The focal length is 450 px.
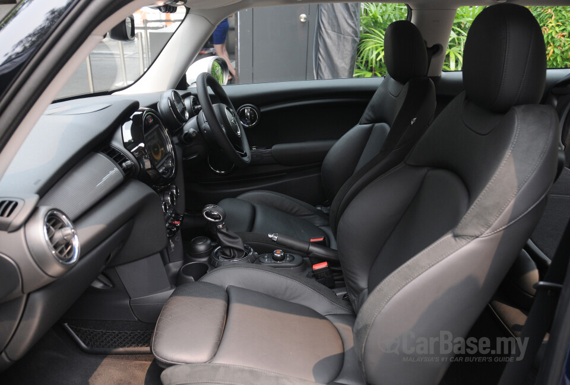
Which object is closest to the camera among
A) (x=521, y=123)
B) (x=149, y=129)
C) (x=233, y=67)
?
(x=521, y=123)

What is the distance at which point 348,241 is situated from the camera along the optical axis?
1356mm

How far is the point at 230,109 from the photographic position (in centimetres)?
198

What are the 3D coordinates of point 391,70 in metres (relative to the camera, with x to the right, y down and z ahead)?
(0.43, -0.49, 1.82)

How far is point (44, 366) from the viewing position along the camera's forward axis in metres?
1.52

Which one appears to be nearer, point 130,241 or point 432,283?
point 432,283

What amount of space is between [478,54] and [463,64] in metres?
0.09

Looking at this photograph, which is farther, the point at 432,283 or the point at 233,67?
the point at 233,67

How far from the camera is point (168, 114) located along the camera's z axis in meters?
1.79

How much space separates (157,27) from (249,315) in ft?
5.08

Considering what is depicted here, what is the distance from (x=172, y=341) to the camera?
1043 mm

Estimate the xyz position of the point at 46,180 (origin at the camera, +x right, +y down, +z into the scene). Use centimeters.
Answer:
(-53, -3, 101)

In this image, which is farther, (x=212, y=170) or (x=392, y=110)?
(x=212, y=170)

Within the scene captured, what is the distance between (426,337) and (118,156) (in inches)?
37.0

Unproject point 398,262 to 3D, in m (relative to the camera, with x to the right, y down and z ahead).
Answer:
(0.30, 0.18, 1.18)

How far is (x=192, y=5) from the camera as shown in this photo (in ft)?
6.40

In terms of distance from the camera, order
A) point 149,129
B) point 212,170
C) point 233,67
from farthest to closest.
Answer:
point 233,67, point 212,170, point 149,129

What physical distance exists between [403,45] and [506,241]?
1.04m

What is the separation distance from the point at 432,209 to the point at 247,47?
2.85m

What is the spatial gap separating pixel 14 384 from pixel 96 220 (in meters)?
0.75

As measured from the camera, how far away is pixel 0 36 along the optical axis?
0.78m

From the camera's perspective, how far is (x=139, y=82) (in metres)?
2.07

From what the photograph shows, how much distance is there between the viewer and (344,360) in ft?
3.64
